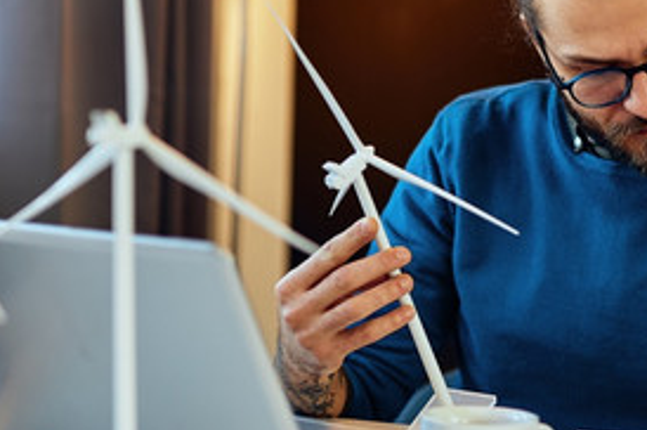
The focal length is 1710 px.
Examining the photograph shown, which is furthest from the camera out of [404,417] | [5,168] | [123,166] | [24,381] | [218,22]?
[218,22]

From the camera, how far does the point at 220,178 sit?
9.79ft

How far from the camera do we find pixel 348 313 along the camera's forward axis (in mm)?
1478

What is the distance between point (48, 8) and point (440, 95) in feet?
2.95

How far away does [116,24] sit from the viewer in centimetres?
257

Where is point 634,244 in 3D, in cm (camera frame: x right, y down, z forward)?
(34, 3, 184)

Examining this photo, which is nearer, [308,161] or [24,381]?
[24,381]

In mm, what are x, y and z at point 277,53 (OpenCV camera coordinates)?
(-86, -300, 3184)

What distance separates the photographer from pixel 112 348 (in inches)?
48.9

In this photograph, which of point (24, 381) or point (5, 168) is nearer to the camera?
point (24, 381)

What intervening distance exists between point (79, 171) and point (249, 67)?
2.04 m

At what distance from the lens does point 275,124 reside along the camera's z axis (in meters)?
3.19

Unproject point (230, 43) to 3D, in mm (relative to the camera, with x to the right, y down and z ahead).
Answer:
(-166, -304, 3045)

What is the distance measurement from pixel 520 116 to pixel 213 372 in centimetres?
87

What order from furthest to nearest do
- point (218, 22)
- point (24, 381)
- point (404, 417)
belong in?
point (218, 22), point (404, 417), point (24, 381)

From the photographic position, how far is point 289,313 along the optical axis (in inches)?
60.9

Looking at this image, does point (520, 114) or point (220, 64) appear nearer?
point (520, 114)

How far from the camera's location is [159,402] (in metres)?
1.25

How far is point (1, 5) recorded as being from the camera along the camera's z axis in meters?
2.47

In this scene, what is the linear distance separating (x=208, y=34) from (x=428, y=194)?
91cm

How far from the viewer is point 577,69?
174cm

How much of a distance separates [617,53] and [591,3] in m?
0.06

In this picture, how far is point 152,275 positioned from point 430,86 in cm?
201
